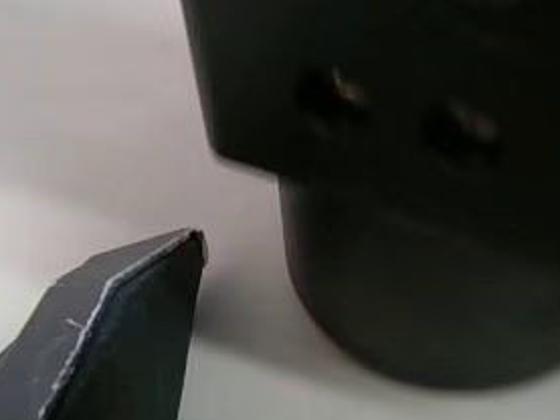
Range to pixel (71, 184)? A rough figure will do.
12 cm.

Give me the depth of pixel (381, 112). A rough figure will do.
6 cm.

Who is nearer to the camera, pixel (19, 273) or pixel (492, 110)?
Pixel (492, 110).

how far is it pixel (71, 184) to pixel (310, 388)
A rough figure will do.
5 cm.

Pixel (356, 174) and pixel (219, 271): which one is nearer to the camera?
Pixel (356, 174).

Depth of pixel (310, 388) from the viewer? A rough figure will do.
10 cm.

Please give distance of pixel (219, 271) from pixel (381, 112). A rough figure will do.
6 cm.

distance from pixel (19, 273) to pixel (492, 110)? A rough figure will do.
8 cm.

